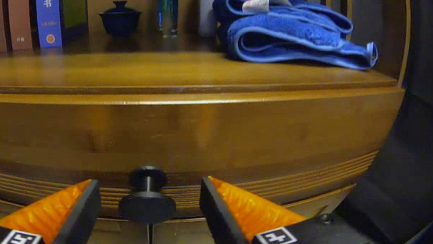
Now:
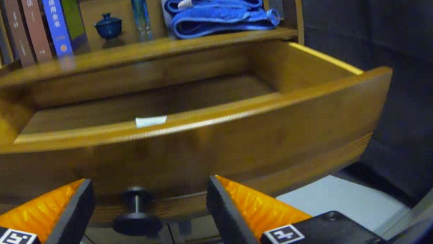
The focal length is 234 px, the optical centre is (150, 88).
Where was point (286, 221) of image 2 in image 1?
on the gripper
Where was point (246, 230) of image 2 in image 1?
on the gripper
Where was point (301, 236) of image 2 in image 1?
on the gripper
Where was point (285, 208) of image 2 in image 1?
on the gripper
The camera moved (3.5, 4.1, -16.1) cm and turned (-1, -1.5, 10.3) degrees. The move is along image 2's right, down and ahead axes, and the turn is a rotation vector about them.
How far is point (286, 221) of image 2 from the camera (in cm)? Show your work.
In image 1: it moves with the camera, so can't triangulate
Estimated depth ≈ 7.8 cm
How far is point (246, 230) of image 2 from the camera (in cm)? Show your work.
In image 1: it moves with the camera, so can't triangulate
Estimated depth ≈ 7.8 cm
